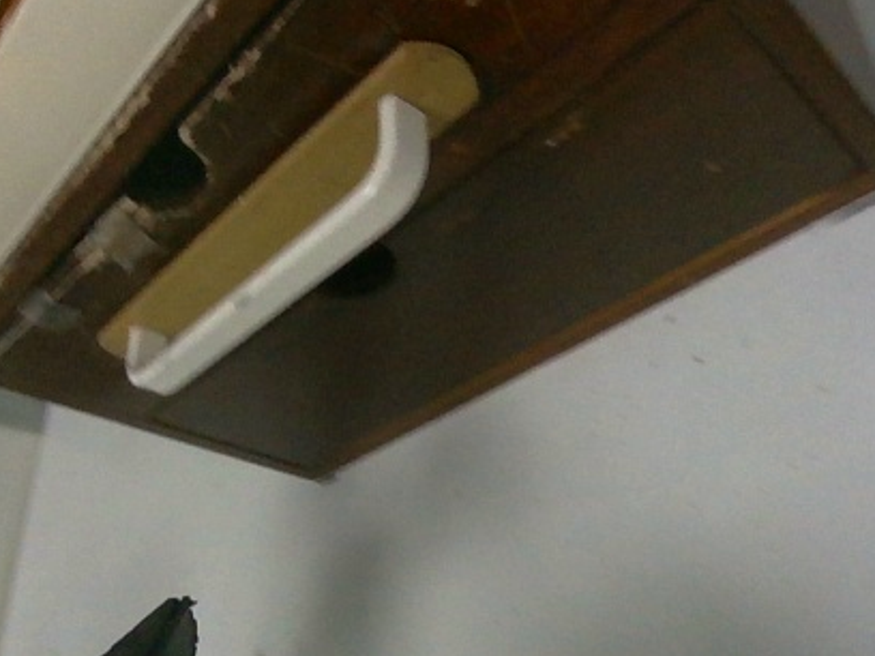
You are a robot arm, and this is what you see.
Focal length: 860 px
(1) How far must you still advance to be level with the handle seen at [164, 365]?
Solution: about 208 mm
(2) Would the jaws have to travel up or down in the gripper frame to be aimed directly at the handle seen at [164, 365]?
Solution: down
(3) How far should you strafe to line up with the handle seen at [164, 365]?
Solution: 111 mm left
